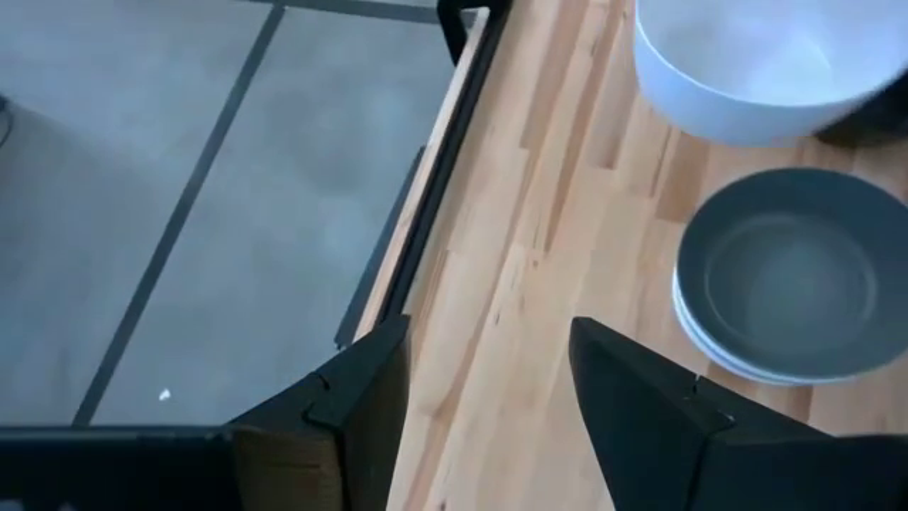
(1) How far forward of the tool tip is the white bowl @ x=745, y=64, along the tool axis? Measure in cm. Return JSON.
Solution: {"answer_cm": 26.3}
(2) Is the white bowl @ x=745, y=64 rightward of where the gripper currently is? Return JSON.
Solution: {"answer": true}
